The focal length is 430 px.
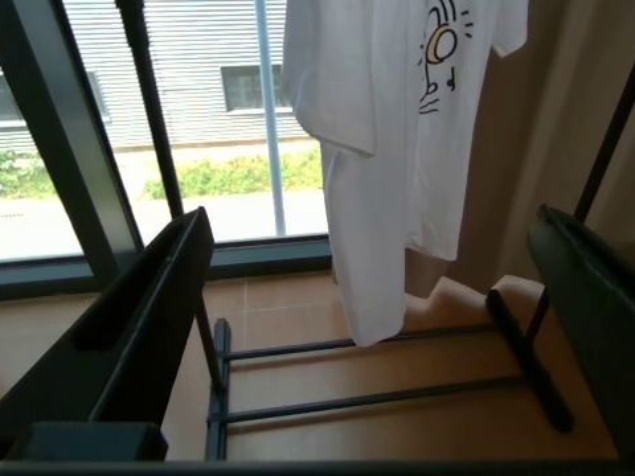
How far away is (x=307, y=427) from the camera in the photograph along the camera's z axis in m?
1.010

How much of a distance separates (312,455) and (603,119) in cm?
96.0

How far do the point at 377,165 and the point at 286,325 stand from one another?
87.0 cm

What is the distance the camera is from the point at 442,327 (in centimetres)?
123.1

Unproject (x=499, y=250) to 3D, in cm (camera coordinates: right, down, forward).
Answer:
(47.1, 3.2, 108.1)

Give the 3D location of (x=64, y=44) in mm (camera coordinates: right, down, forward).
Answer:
(-530, -408, 931)

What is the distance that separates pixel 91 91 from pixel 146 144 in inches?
6.76

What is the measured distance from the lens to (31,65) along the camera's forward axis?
814 mm

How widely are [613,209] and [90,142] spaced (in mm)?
1244

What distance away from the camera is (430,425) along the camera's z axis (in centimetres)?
98.5

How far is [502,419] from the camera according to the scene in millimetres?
973

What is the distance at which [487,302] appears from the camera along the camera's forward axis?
1.263 metres

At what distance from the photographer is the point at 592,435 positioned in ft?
2.997

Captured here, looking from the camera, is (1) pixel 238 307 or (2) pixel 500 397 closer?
(2) pixel 500 397

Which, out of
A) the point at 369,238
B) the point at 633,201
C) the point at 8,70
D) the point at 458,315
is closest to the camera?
the point at 369,238

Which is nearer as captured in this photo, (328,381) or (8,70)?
(8,70)

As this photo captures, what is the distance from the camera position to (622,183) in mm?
948

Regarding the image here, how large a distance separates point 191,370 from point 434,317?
703mm

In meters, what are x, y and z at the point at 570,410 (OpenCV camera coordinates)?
(0.598, 0.407, 0.970)

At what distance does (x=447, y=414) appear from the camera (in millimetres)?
1002

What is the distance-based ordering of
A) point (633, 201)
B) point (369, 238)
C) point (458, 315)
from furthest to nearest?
point (458, 315), point (633, 201), point (369, 238)

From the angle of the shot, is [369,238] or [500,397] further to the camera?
[500,397]

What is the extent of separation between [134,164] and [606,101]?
1.150 metres
